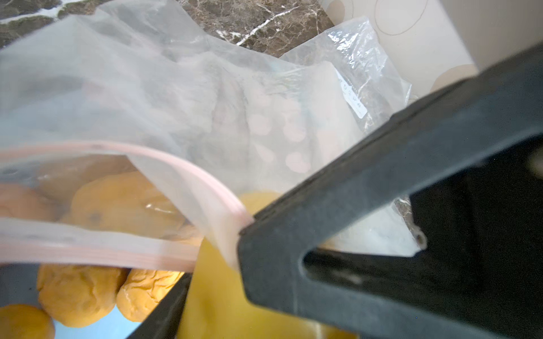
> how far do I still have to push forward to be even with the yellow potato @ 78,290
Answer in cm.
2.8 cm.
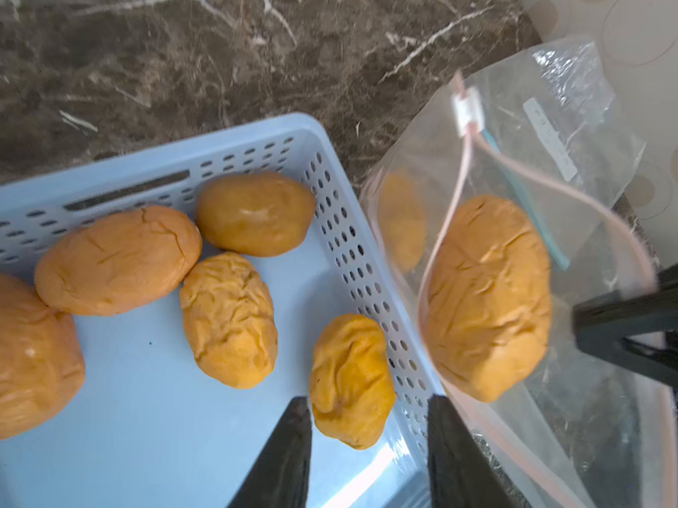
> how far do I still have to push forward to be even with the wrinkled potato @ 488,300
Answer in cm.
4.5 cm.
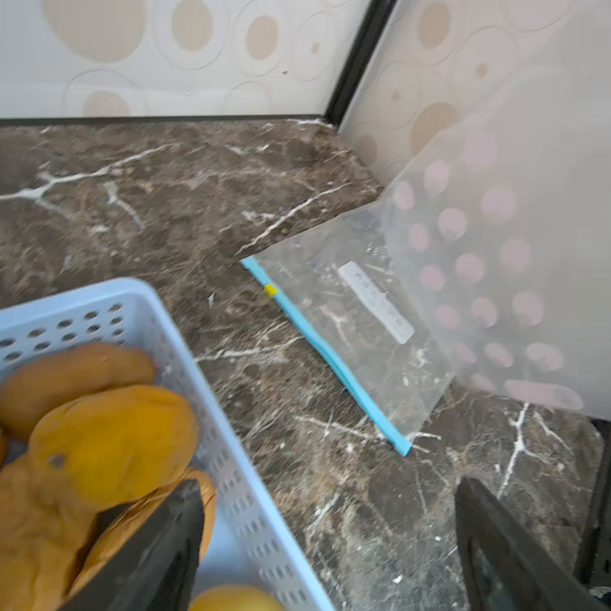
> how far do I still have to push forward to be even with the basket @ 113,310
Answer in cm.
15.1 cm.
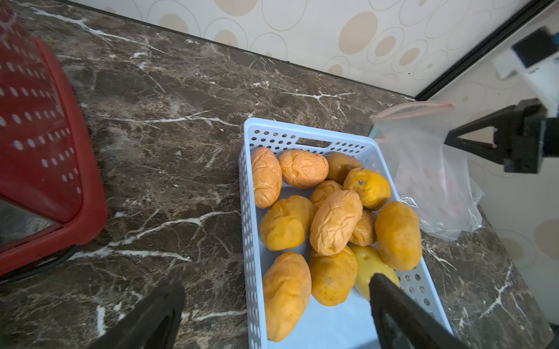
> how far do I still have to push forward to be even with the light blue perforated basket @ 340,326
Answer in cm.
9.5 cm.
